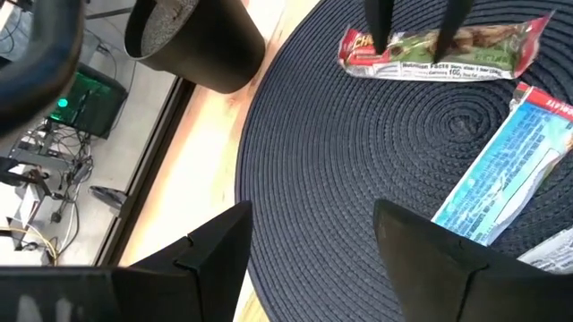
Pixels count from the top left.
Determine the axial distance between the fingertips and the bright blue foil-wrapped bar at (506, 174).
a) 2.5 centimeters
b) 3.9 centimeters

b)

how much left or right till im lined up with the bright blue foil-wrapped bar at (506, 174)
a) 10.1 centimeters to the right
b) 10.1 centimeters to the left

a)

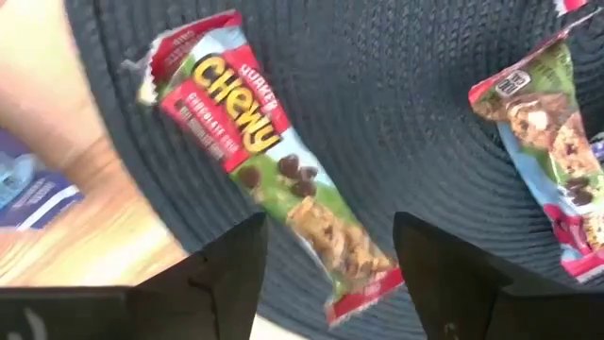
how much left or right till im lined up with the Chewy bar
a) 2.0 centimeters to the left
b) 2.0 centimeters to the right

a)

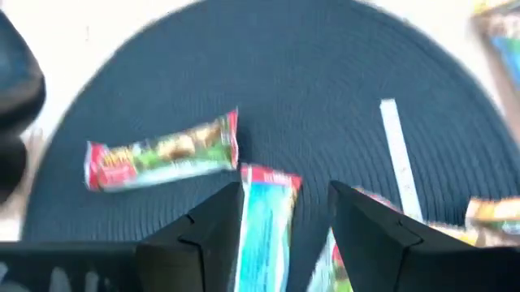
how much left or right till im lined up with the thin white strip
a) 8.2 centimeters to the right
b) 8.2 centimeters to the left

a)

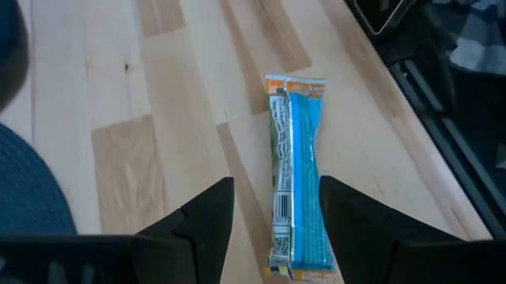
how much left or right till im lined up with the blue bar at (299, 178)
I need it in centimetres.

1.6 centimeters to the right

